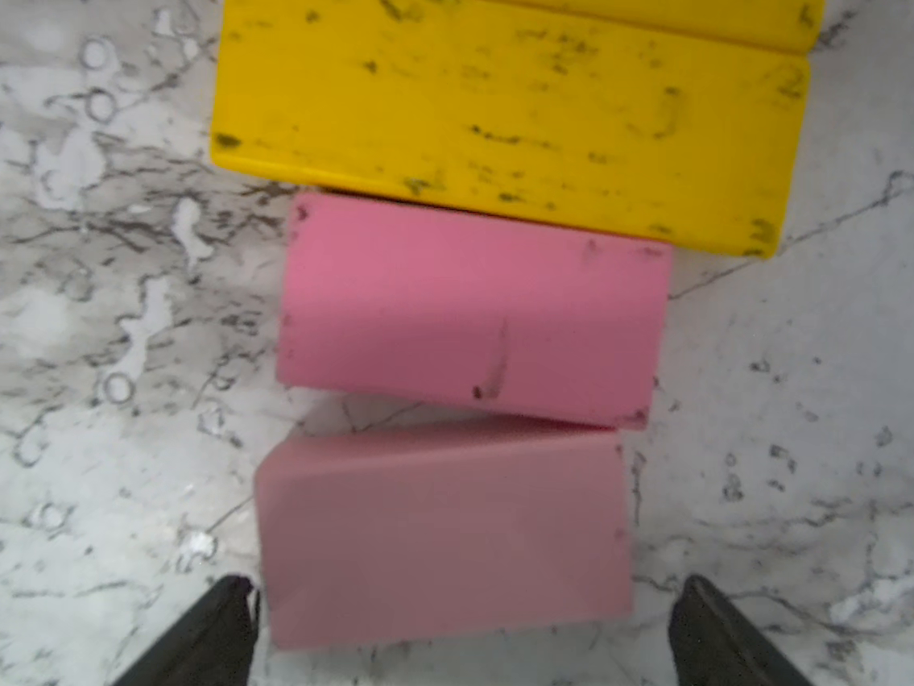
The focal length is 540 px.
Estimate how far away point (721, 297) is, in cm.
10.1
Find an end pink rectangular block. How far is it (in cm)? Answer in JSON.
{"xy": [443, 532], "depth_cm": 8.2}
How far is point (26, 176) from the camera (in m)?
0.097
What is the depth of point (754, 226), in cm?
8.5
